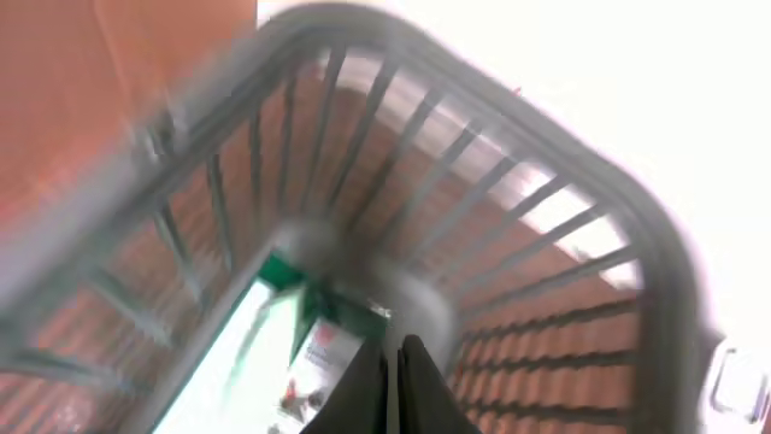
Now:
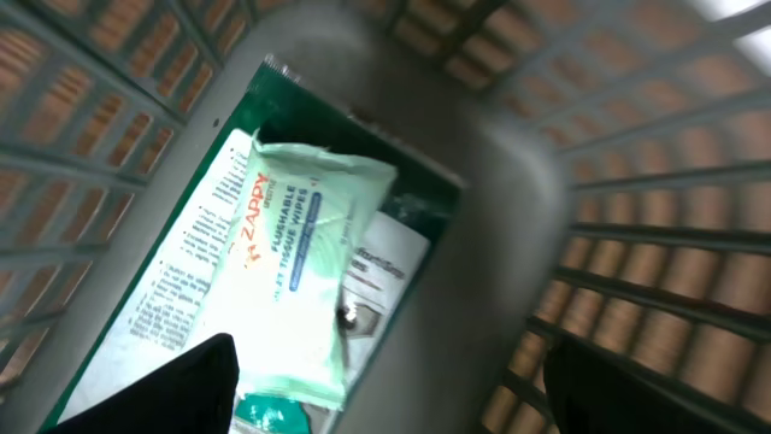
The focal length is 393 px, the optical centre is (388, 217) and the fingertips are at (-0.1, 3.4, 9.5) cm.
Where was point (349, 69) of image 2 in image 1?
[325, 252]
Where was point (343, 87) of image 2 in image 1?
[320, 263]
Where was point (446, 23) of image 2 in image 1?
[378, 224]
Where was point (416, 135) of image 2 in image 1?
[361, 288]
